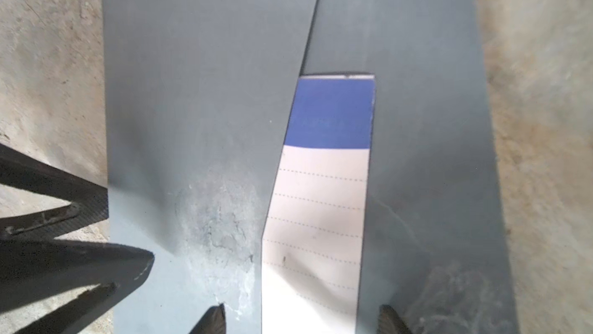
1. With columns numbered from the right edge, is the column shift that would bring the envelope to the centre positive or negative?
negative
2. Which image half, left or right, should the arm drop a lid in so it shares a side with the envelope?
left
